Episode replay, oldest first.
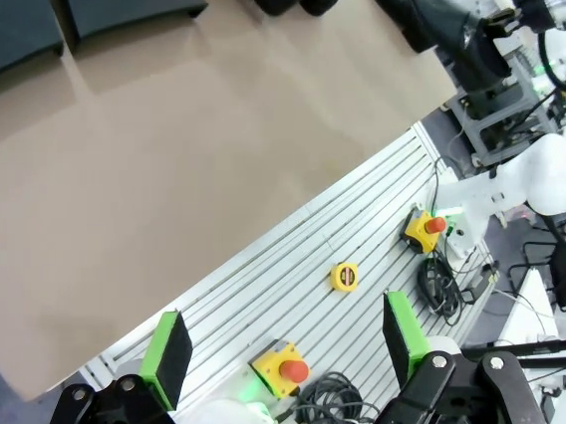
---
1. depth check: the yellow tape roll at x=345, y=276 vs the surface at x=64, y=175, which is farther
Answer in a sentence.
Comparing the yellow tape roll at x=345, y=276 with the surface at x=64, y=175, the object at greater depth is the yellow tape roll at x=345, y=276.
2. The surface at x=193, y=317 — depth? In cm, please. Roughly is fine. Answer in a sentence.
The estimated depth of the surface at x=193, y=317 from the camera is 59 cm.
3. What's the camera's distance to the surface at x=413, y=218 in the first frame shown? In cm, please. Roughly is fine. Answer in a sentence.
The camera is separated from the surface at x=413, y=218 in the first frame shown by 86 cm.
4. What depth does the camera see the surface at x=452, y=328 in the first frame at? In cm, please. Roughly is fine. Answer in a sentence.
The distance between the lens and the surface at x=452, y=328 in the first frame is 88 cm.
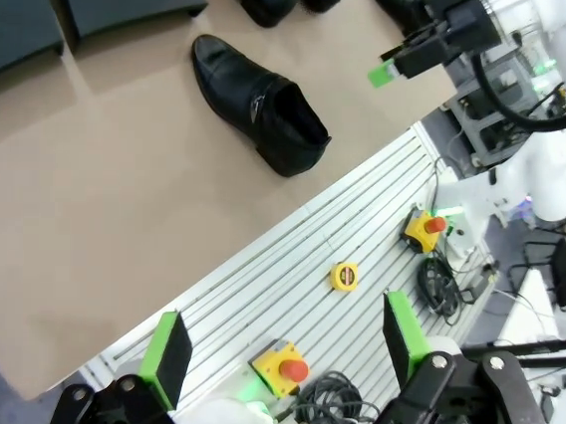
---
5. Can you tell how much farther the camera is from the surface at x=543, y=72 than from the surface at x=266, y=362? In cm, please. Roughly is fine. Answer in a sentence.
Relative to the camera, the surface at x=543, y=72 is deeper than the surface at x=266, y=362 by 146 cm.
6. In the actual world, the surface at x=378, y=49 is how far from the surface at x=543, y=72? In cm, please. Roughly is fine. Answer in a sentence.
The distance of the surface at x=378, y=49 from the surface at x=543, y=72 is about 220 cm.
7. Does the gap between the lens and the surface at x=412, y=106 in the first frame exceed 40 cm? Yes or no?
Yes.
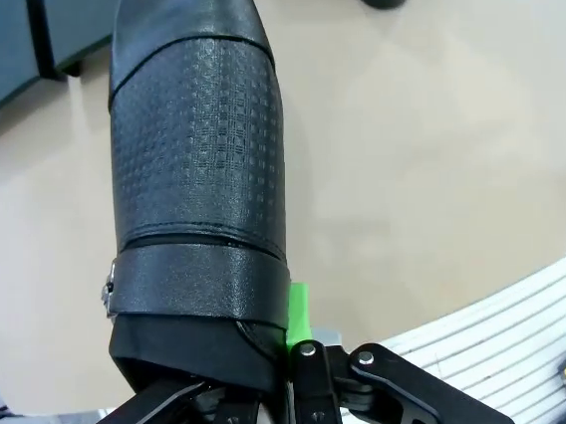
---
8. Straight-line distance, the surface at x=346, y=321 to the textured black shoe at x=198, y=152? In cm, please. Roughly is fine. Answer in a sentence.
The textured black shoe at x=198, y=152 lies at a distance from the surface at x=346, y=321 of about 26 cm.
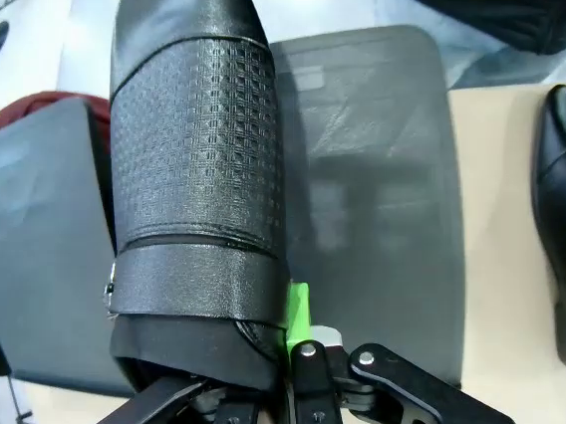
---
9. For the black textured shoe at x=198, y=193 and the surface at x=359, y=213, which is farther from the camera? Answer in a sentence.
Of the black textured shoe at x=198, y=193 and the surface at x=359, y=213, the one farther from the camera is the surface at x=359, y=213.
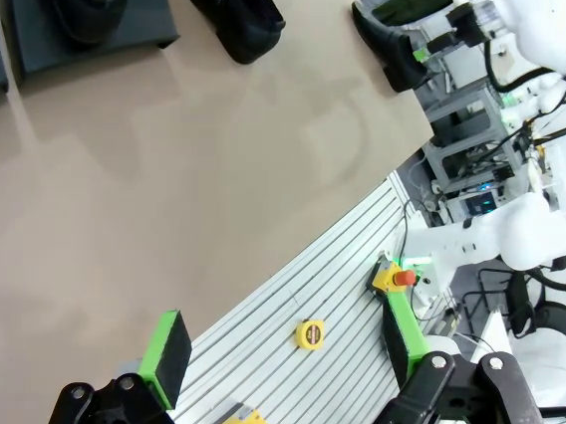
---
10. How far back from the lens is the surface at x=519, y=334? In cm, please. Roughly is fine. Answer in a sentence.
Relative to the camera, the surface at x=519, y=334 sits at a depth of 245 cm.
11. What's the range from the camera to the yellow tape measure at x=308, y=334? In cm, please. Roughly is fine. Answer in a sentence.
From the viewpoint of this photo, the yellow tape measure at x=308, y=334 is 69 cm away.
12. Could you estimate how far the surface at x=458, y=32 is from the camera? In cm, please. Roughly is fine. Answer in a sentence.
The distance from the camera to the surface at x=458, y=32 is 63 cm.
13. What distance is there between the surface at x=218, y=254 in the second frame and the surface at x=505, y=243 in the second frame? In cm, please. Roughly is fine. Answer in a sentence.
The 3D distance between the surface at x=218, y=254 in the second frame and the surface at x=505, y=243 in the second frame comes to 283 cm.
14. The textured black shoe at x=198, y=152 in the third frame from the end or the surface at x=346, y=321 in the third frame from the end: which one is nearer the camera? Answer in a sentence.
Between the textured black shoe at x=198, y=152 in the third frame from the end and the surface at x=346, y=321 in the third frame from the end, the one more in the foreground is the textured black shoe at x=198, y=152 in the third frame from the end.
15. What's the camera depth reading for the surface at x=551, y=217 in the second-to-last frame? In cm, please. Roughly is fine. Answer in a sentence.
From where the picture was taken, the surface at x=551, y=217 in the second-to-last frame is about 25 cm away.
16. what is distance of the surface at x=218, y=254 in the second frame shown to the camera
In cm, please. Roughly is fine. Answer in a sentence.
The distance between the camera and the surface at x=218, y=254 in the second frame shown comes out to 49 cm.
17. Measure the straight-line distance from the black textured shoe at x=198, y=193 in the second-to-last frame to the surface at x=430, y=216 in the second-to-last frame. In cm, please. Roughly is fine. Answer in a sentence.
The distance separating the black textured shoe at x=198, y=193 in the second-to-last frame and the surface at x=430, y=216 in the second-to-last frame is roughly 15 cm.
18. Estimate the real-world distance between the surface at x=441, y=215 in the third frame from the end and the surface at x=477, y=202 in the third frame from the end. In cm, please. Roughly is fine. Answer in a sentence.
The distance from the surface at x=441, y=215 in the third frame from the end to the surface at x=477, y=202 in the third frame from the end is 4 cm.
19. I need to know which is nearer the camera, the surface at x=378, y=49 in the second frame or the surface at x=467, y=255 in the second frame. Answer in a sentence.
Between the surface at x=378, y=49 in the second frame and the surface at x=467, y=255 in the second frame, the one more in the foreground is the surface at x=378, y=49 in the second frame.
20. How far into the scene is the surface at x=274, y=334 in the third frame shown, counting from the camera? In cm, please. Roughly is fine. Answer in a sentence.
The surface at x=274, y=334 in the third frame shown has a depth from the camera of 11 cm.
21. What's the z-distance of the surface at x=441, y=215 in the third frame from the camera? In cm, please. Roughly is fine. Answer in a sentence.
Looking through the camera, the surface at x=441, y=215 in the third frame is about 32 cm away.
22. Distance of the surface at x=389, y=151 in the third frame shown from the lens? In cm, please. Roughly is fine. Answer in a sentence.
Looking through the camera, the surface at x=389, y=151 in the third frame shown is about 33 cm away.
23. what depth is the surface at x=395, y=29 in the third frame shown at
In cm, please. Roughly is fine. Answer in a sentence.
From the lens, the surface at x=395, y=29 in the third frame shown is about 34 cm away.
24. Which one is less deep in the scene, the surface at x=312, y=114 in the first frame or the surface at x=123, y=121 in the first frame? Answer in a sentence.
Comparing the surface at x=312, y=114 in the first frame with the surface at x=123, y=121 in the first frame, the nearer to the camera is the surface at x=123, y=121 in the first frame.
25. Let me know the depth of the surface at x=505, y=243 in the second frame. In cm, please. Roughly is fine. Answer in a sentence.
The distance from the camera to the surface at x=505, y=243 in the second frame is 257 cm.
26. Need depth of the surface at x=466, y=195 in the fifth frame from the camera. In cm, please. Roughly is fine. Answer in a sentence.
Looking through the camera, the surface at x=466, y=195 in the fifth frame is about 268 cm away.
